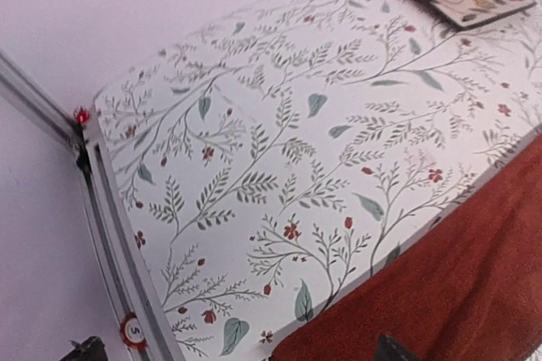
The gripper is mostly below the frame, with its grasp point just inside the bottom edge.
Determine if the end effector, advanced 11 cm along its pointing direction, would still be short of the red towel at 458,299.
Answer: nope
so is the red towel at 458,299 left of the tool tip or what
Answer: nope
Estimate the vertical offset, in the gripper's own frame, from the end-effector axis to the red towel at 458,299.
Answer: 6.7 cm down
